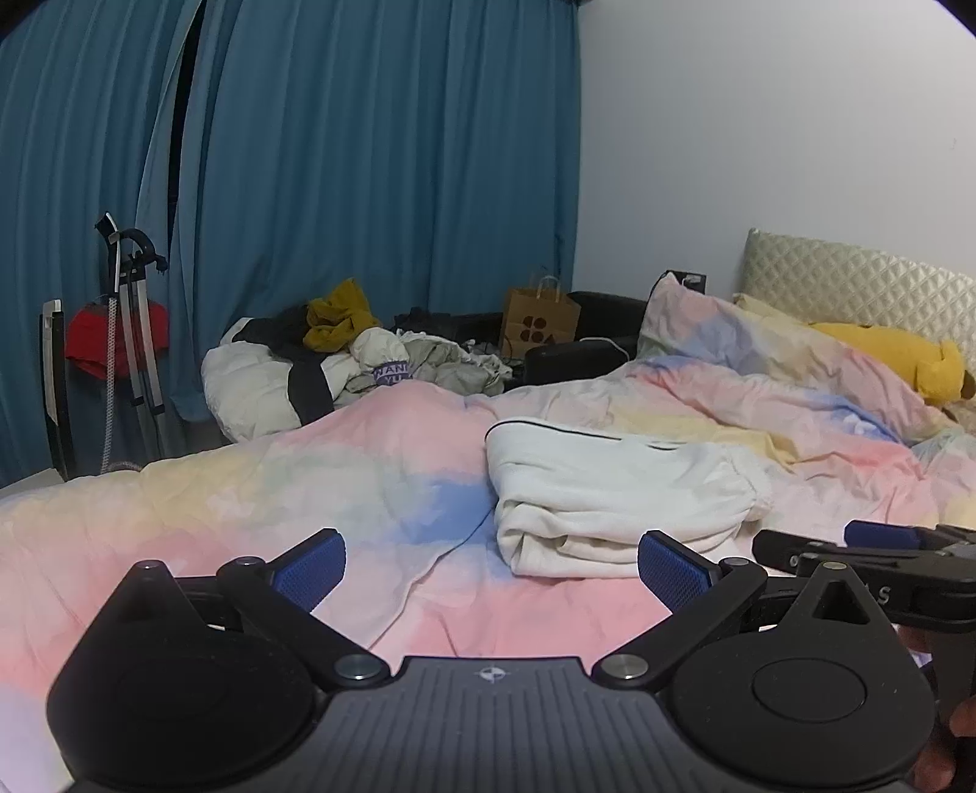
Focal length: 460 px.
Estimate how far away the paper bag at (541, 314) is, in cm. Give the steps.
Actual size ≈ 32.3 cm
Edges: (501, 328), (576, 303)
Size in the image = √((576 - 501)² + (328 - 303)²) = 79 px
Depth = focal length × actual size / size in the image = 460 × 32.3 / 79 = 188.1 cm
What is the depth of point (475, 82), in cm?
158.1
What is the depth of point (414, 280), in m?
1.80
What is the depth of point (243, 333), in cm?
139.2
